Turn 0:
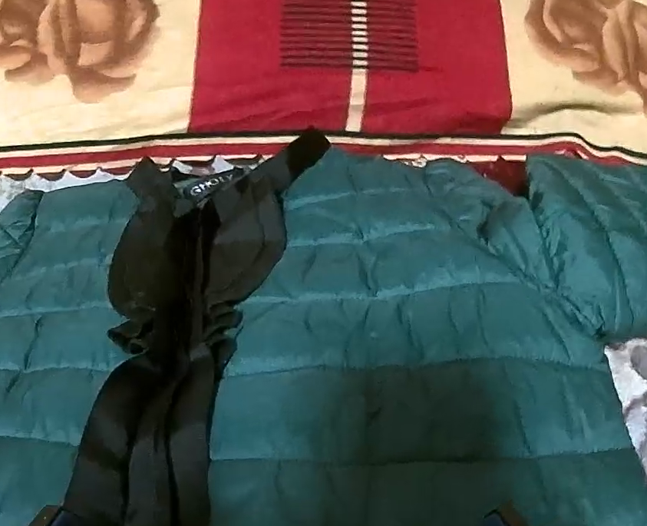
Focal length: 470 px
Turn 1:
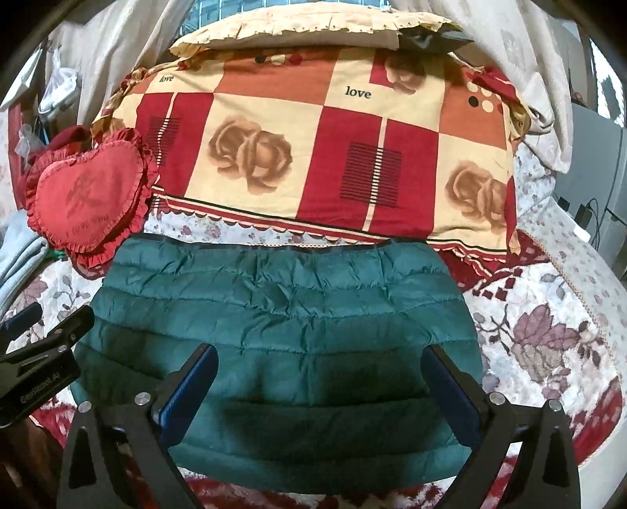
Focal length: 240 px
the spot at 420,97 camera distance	408 mm
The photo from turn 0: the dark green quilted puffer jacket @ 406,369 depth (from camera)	217 mm
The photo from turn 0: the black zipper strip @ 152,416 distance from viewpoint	200 mm
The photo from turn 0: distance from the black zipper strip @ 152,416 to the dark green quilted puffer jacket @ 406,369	121 mm
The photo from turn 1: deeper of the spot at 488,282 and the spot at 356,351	the spot at 488,282
